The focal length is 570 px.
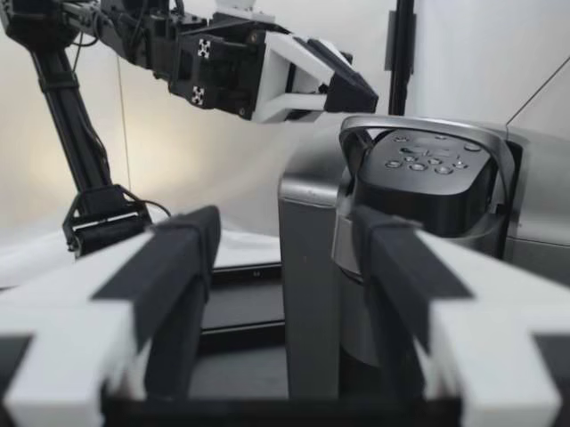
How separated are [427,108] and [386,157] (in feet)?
2.030

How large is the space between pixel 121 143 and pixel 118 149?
1.3 centimetres

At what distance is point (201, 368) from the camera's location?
2.226 feet

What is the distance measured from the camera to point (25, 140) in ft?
3.064

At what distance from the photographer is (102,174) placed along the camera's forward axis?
2.224ft

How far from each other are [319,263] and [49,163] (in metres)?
0.661

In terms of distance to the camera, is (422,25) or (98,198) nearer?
(98,198)

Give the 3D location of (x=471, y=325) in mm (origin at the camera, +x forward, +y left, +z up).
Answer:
(65, -22, -12)

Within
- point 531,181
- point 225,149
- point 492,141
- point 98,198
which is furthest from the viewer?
point 225,149

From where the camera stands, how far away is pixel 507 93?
89.7 cm

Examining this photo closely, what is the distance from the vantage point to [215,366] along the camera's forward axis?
683mm

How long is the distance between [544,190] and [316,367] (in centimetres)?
23.6

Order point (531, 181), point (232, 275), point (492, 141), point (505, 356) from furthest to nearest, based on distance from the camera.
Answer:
1. point (232, 275)
2. point (531, 181)
3. point (492, 141)
4. point (505, 356)

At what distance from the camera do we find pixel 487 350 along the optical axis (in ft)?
0.202

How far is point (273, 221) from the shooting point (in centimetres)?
105.1

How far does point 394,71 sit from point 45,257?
0.643 meters

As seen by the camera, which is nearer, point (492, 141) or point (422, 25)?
point (492, 141)

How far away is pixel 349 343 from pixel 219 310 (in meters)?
0.428

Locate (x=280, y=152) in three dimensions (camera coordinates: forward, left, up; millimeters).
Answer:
(1003, 4, 122)

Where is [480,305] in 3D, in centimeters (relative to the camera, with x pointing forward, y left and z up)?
(6.9, -2.4, -1.0)

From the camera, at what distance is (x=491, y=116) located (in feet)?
2.998

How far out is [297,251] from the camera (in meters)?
0.461
